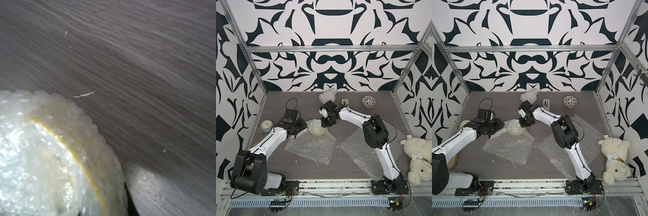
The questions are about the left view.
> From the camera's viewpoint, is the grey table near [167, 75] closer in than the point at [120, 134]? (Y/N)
Y
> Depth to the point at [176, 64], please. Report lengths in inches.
3.1 inches
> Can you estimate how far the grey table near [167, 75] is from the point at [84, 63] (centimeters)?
6.7 centimeters
